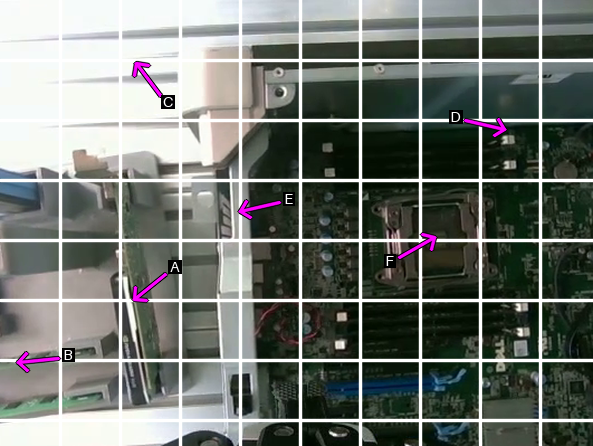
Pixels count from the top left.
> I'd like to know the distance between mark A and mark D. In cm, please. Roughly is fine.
Roughly 32 cm in a straight line.
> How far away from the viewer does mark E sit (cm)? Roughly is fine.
I'd estimate 23 cm.
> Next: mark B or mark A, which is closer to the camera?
Mark A, I think.
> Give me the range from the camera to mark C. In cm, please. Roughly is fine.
Depth: 38 cm.
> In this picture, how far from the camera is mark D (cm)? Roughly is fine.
Looks like 37 cm.
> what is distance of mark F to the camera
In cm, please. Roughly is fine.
It's 37 cm away.
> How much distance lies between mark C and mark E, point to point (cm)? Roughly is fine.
Estimated: 24 cm.
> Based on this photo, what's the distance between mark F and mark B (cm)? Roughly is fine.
Best guess: 35 cm.
